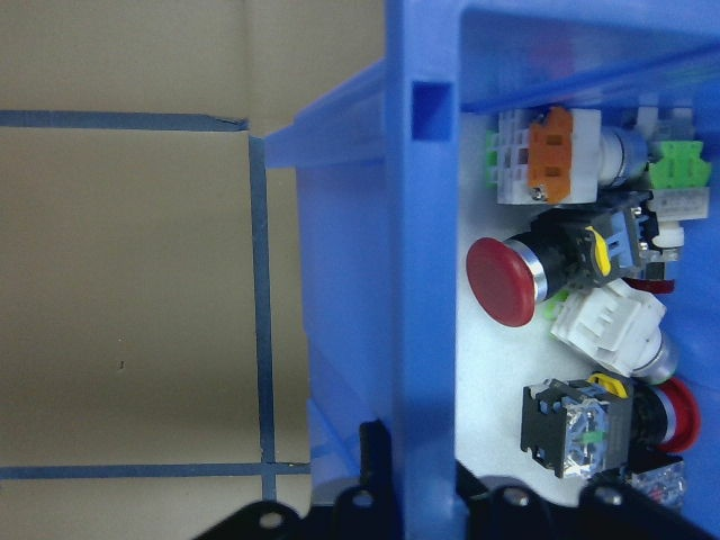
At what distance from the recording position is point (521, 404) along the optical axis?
29.1 cm

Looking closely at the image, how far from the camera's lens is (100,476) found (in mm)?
364

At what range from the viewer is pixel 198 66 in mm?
310

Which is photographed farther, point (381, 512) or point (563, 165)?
point (563, 165)

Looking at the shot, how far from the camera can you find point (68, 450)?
35.9cm

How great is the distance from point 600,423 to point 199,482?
10.63 inches

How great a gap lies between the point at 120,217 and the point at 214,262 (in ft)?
0.208

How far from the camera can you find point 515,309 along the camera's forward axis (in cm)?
23.6

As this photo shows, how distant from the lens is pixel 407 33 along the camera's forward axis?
0.093 m

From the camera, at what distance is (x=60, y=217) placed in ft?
1.064

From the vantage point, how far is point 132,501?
0.369 metres

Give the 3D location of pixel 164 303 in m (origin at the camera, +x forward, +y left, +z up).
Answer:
(0.340, 0.131, -0.022)

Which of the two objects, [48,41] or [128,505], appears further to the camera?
[128,505]

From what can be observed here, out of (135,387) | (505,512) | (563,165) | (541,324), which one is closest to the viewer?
(505,512)

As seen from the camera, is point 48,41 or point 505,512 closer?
point 505,512

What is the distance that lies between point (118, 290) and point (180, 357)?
2.32 inches

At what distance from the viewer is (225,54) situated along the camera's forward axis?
0.309 meters

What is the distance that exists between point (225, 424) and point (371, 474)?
26.3 cm

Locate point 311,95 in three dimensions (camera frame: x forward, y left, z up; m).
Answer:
(0.316, 0.033, 0.106)

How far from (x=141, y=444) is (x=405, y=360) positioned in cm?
32.3

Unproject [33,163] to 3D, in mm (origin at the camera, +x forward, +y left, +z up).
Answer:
(316, 202, 64)

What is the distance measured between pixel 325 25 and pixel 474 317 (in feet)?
0.628

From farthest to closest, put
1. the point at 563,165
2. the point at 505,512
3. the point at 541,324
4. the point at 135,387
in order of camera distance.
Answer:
the point at 135,387
the point at 541,324
the point at 563,165
the point at 505,512
